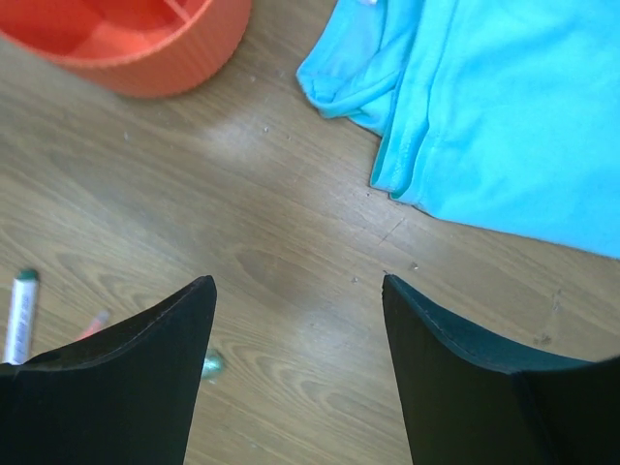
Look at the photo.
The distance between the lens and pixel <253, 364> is 30.4 cm.
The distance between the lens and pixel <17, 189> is 28.5 cm.
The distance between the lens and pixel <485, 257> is 29.9 cm.
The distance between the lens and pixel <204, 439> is 31.0 cm.
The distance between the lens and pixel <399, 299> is 12.0 cm.
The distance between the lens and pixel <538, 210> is 27.8 cm.
